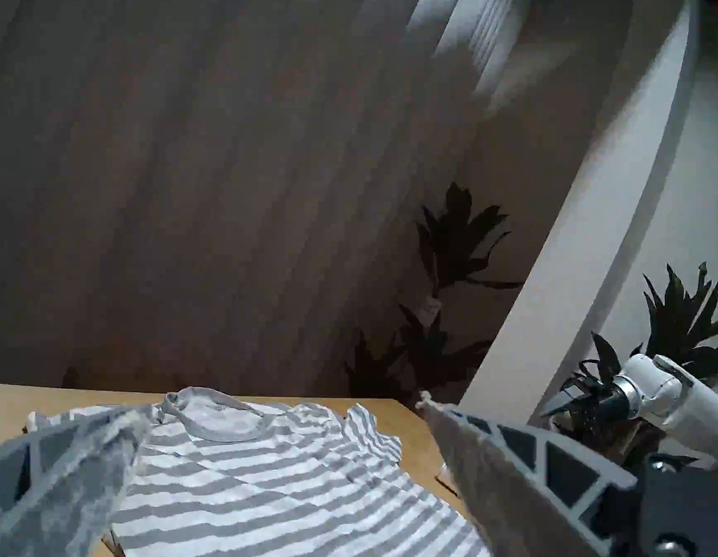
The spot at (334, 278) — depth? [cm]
166.5

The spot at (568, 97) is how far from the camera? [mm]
1919

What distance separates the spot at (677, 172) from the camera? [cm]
159.2

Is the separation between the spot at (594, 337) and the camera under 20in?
No

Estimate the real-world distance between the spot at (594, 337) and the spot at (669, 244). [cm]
54.8

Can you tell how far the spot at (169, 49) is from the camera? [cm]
89.7

